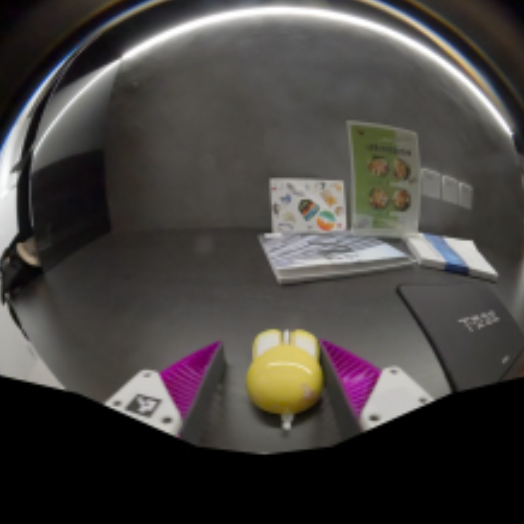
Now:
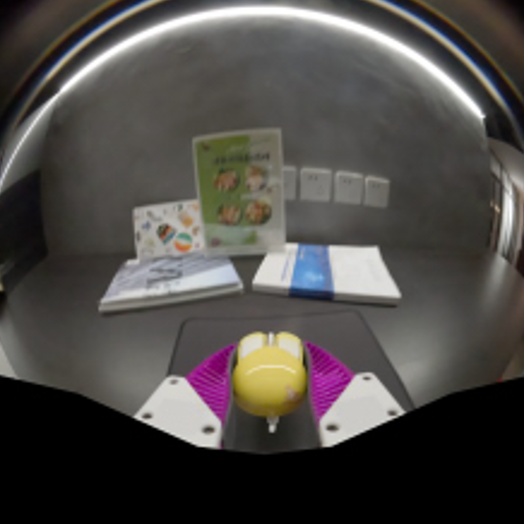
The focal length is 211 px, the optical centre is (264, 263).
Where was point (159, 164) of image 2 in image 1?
[298, 139]
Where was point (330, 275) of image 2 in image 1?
[460, 256]
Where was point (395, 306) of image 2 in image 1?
[495, 283]
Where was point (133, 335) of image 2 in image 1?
[353, 302]
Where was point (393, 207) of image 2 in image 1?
[474, 210]
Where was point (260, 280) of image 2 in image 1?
[425, 255]
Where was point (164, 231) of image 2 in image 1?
[306, 207]
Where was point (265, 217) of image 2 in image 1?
[406, 205]
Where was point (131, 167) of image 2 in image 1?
[261, 136]
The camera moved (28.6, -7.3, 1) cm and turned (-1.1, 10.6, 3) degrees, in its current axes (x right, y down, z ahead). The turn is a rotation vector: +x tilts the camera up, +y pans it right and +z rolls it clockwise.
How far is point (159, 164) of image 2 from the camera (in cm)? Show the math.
In image 1: (298, 139)
Lens distortion: too large to triangulate
Depth ≈ 50.4 cm
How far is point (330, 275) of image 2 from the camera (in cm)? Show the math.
In image 1: (460, 256)
Lens distortion: too large to triangulate
Depth ≈ 42.6 cm
